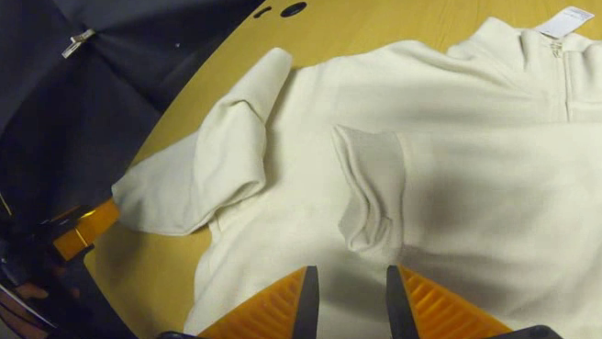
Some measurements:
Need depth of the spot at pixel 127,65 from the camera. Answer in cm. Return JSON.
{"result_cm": 70}
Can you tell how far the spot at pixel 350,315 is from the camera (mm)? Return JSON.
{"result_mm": 178}
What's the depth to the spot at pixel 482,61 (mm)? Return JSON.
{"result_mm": 227}
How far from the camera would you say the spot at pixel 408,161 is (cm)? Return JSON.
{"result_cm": 22}
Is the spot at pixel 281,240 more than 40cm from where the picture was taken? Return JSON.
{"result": false}
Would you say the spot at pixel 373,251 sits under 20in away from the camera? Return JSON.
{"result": true}
